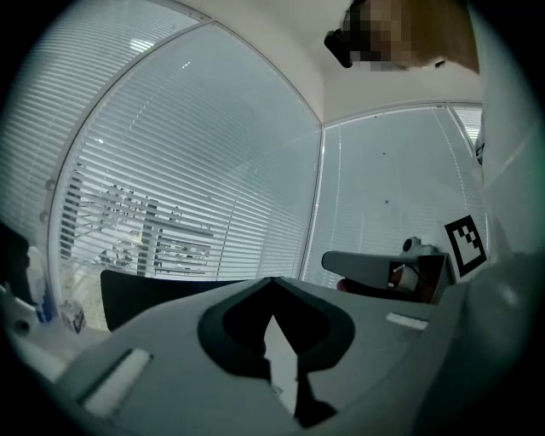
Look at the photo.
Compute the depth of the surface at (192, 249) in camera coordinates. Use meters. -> Estimated at 0.379 meters.
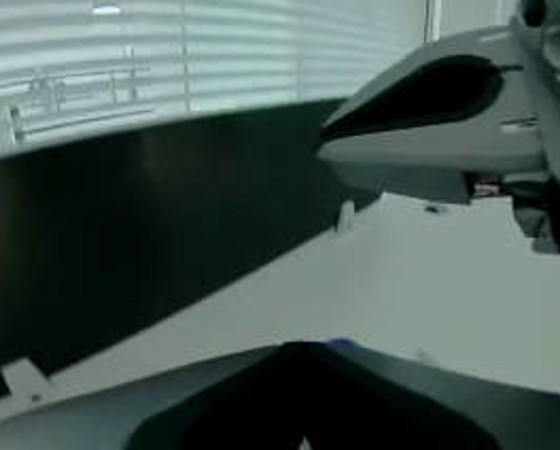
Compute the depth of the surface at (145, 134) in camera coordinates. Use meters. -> Estimated at 0.281 meters.
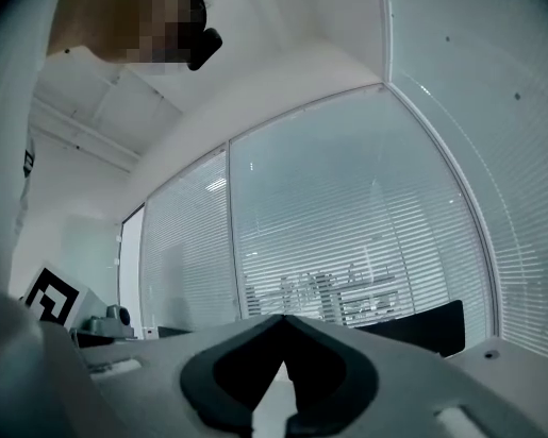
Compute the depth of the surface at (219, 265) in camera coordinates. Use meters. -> Estimated at 0.859 meters.
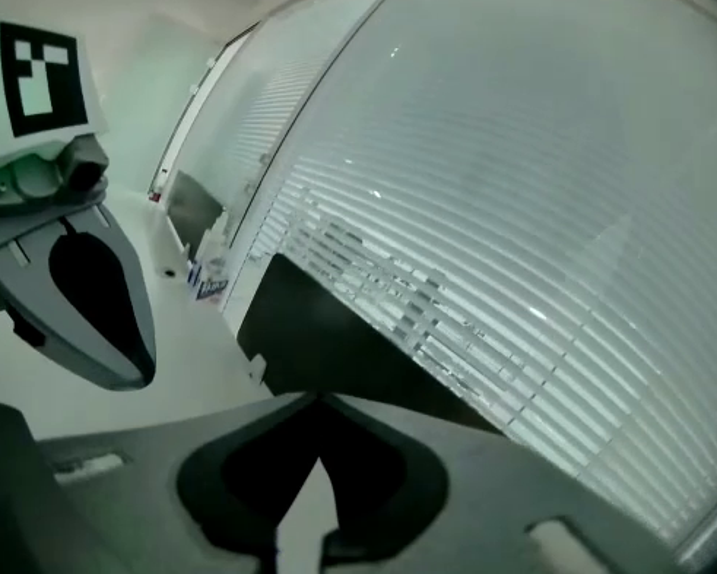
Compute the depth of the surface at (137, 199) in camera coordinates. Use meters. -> Estimated at 0.814 meters.
